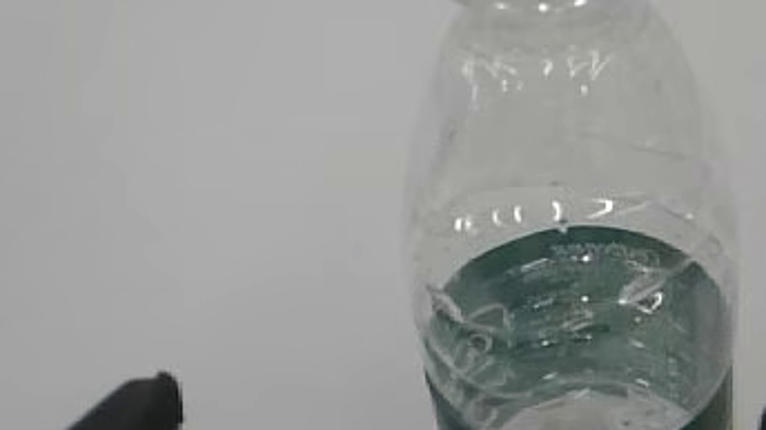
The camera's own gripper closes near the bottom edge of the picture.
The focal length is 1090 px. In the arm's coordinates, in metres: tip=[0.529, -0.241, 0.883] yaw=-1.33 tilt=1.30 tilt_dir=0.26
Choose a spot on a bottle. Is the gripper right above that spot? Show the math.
Bottle: at (580, 359)
Going straight down, the gripper lands: below the image
Error right in the image ~ 0.018 m
Error up in the image ~ 0.044 m
Image right, in the arm's axes = (cos(yaw), sin(yaw)) = (cos(-1.33), sin(-1.33)) = (0.238, -0.971)
Image up, in the arm's axes = (-sin(yaw), cos(yaw)) = (0.971, 0.238)
Move = error right * image right + error up * image up = 0.018 * (0.238, -0.971) + 0.044 * (0.971, 0.238) = (0.047, -0.007) m
New position = tip + move = (0.529, -0.241) + (0.047, -0.007) = (0.576, -0.248) m
Length of the move = sqrt(0.047**2 + (-0.007)**2) = 0.048 m
Lined up (within 0.02 m)? 0.048 >= 0.02, so no
